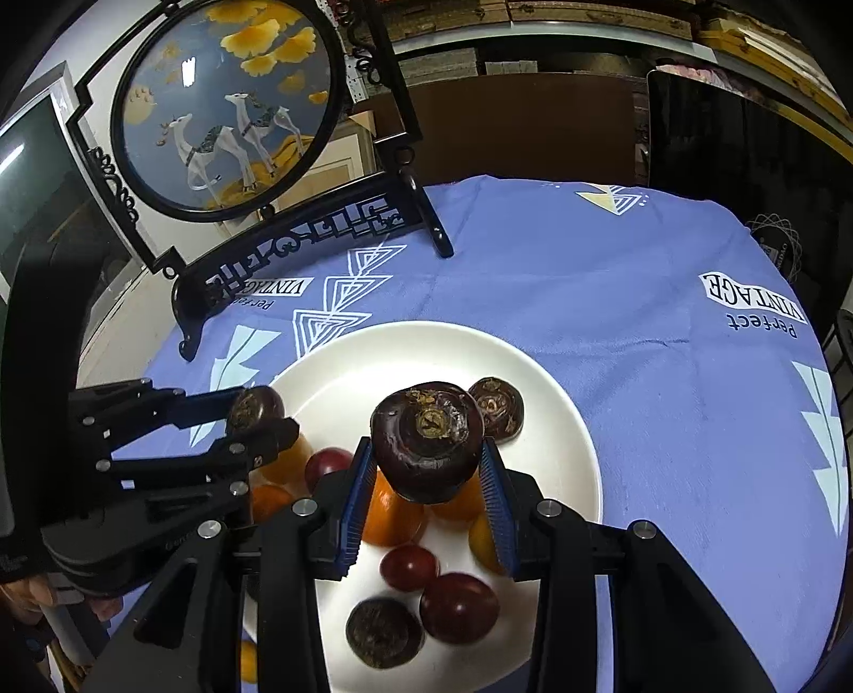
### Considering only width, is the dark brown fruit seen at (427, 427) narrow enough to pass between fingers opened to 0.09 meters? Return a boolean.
true

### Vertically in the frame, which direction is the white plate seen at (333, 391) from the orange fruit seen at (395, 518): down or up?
up

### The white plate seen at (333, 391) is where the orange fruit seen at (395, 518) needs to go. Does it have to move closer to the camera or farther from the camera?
farther

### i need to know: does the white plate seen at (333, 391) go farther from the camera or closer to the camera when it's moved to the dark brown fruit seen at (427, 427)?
closer

